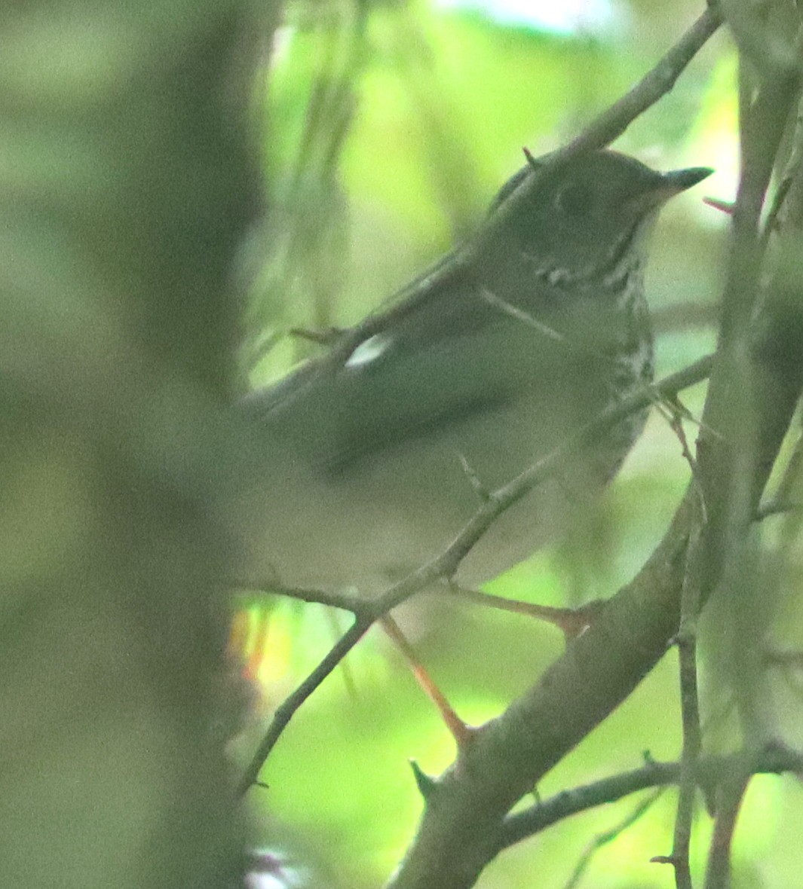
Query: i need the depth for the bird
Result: 49.8 cm
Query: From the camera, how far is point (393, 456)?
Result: 53.4 cm
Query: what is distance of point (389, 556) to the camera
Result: 53.1 cm
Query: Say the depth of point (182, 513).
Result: 34.5 cm
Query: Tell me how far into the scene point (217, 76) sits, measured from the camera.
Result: 34.0 cm
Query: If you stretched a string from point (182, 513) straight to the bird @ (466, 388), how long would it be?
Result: 16.3 cm
